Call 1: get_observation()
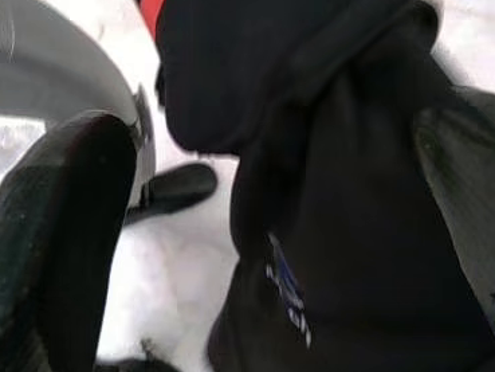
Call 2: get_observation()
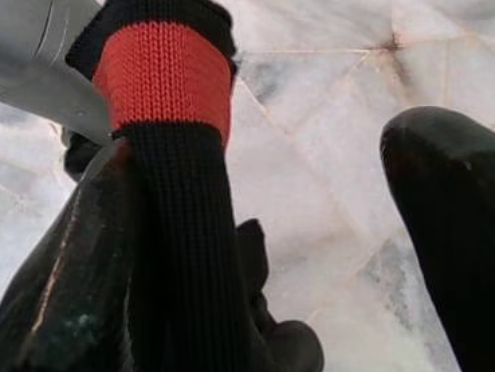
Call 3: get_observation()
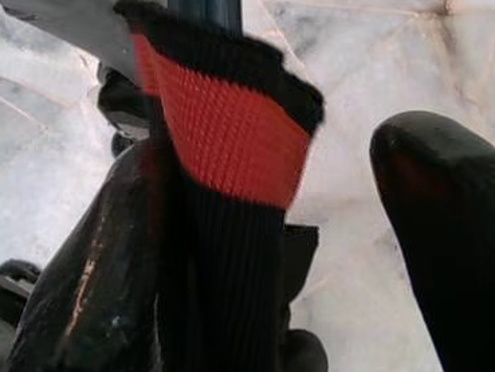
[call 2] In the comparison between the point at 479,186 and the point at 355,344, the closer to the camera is the point at 479,186.
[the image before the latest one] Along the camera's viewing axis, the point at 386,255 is 840 millimetres out.
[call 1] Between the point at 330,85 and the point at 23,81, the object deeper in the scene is the point at 23,81.
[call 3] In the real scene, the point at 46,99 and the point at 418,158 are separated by 814 millimetres, point to point.
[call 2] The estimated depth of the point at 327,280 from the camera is 830 millimetres.
